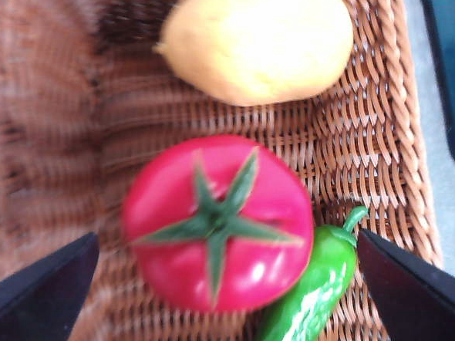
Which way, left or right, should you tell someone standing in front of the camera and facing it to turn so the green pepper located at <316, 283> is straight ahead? left
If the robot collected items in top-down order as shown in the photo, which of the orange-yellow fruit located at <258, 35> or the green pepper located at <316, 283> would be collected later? the green pepper
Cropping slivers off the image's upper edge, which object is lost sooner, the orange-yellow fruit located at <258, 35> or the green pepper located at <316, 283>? the orange-yellow fruit
